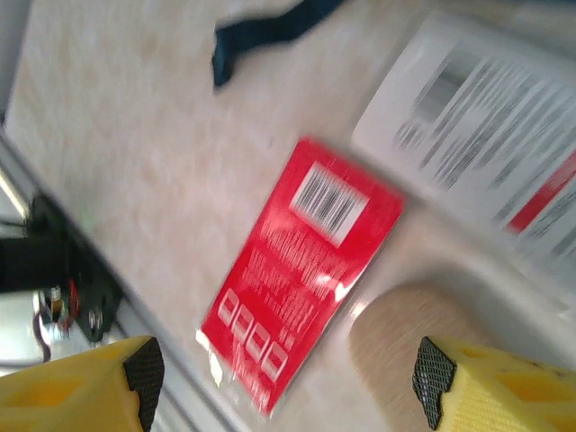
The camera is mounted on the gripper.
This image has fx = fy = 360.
- Calling sorted(objects, key=lambda o: o.y) on pixel coordinates with y pointing down, which is last, the dark strap seen at (270, 31) or the red packet seen at (302, 270)?
= the red packet
- Cropping in from just one edge, from which edge, bottom or top, would the dark strap seen at (270, 31) survive longer than the red packet seen at (302, 270)?
= bottom
